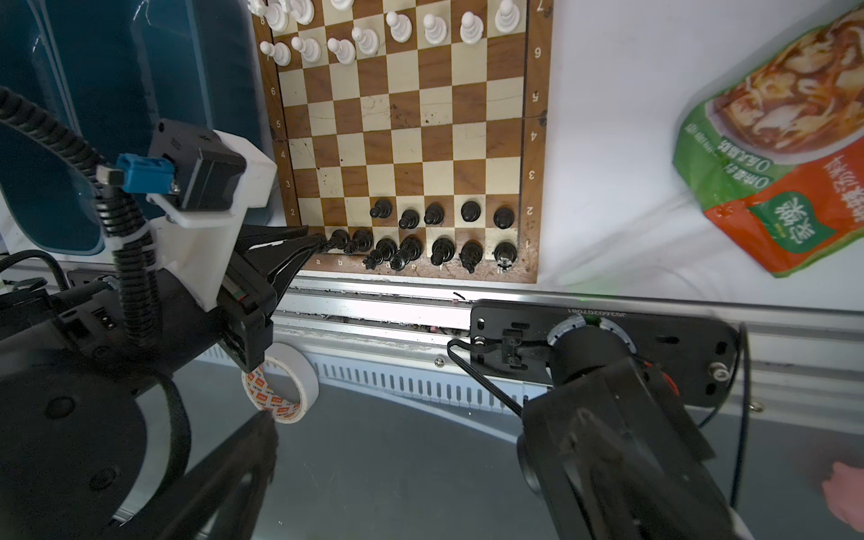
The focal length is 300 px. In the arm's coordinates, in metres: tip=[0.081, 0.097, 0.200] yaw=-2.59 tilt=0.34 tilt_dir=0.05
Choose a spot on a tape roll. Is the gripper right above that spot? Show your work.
Tape roll: pixel (280, 388)
Going straight down, the gripper lands at: (478, 262)
Error right in the image: about -0.248 m
Error up in the image: about -0.199 m
Image right, in the arm's axes = (cos(yaw), sin(yaw)) = (cos(-2.59), sin(-2.59)) = (-0.852, -0.524)
Image up, in the arm's axes = (-sin(yaw), cos(yaw)) = (0.524, -0.852)
Move = error right * image right + error up * image up = -0.248 * (-0.852, -0.524) + (-0.199) * (0.524, -0.852) = (0.107, 0.299) m
New position = tip + move = (0.081, 0.097) + (0.107, 0.299) = (0.188, 0.396) m
Distance to move = sqrt(0.107^2 + 0.299^2) = 0.318 m
Lined up (within 0.02 m)? 0.318 >= 0.02, so no
